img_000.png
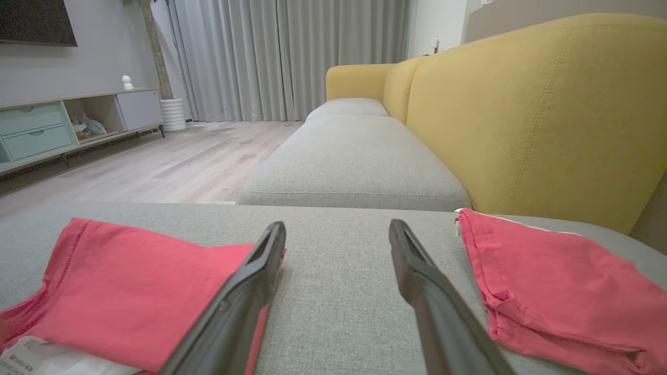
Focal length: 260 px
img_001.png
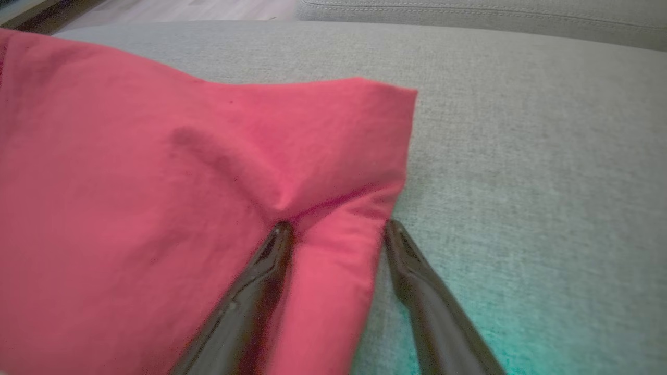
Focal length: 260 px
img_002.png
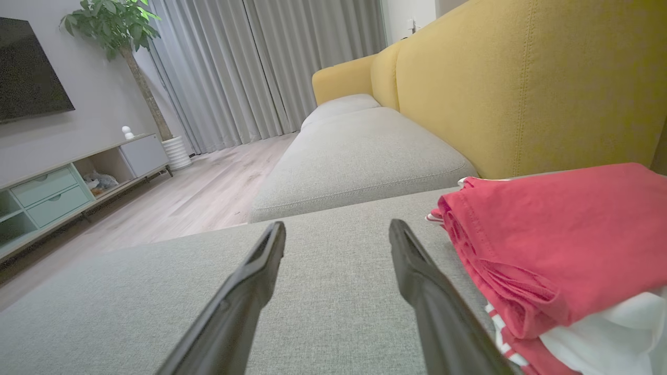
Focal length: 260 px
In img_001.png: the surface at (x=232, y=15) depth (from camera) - 114 cm.
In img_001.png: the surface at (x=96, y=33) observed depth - 28 cm.
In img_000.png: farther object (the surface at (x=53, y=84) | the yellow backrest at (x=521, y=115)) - The surface at (x=53, y=84).
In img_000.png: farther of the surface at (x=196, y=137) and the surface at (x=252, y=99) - The surface at (x=252, y=99).
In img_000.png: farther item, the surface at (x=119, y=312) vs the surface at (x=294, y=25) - The surface at (x=294, y=25).
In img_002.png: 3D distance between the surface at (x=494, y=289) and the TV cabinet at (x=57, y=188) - 250 cm.
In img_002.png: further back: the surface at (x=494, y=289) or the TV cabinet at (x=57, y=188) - The TV cabinet at (x=57, y=188).
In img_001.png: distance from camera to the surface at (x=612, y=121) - 11 cm.
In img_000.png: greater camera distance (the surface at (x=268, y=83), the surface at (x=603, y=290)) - The surface at (x=268, y=83).
